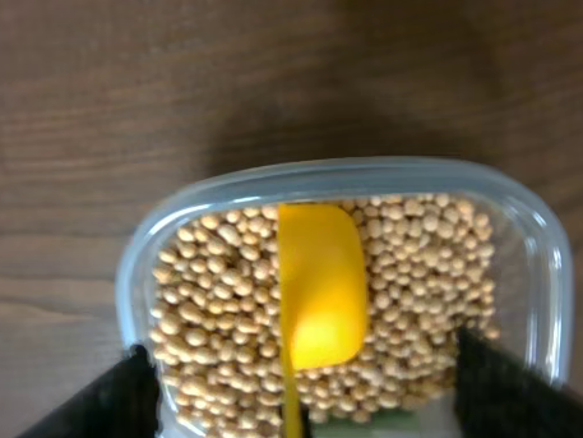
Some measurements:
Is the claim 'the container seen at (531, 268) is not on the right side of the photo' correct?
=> no
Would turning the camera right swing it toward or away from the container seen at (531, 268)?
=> toward
